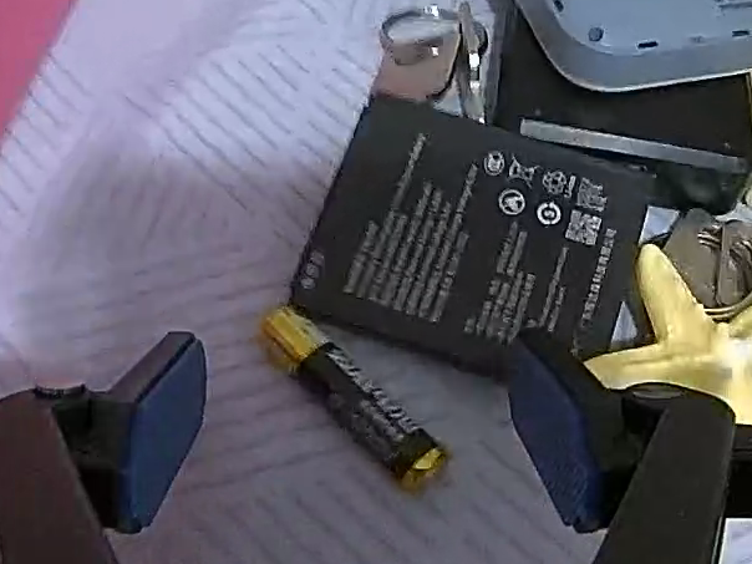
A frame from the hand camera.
Q: If the black battery pack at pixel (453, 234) and the yellow starfish got mixed up and traded places, where would the yellow starfish sit relative to the black battery pack afterward, right or left?
A: left
Q: If the image were rotated by four quarter turns, would the yellow starfish sit on the left or right?
A: right
